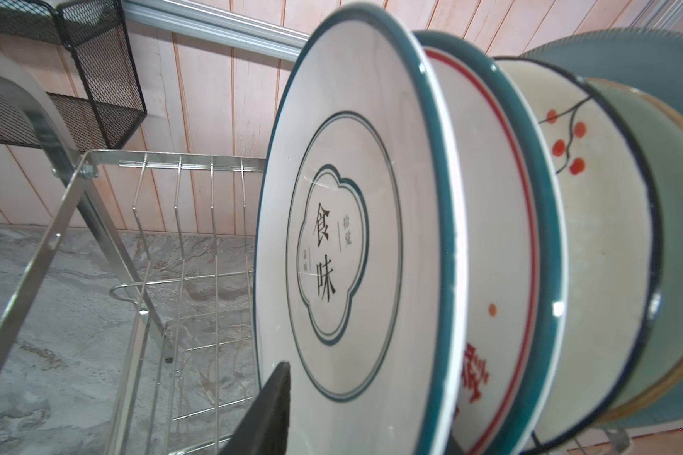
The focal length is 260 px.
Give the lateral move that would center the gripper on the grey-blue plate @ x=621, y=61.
Looks like 6.0 in right.
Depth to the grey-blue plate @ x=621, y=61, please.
Somewhere near 5.5 in.
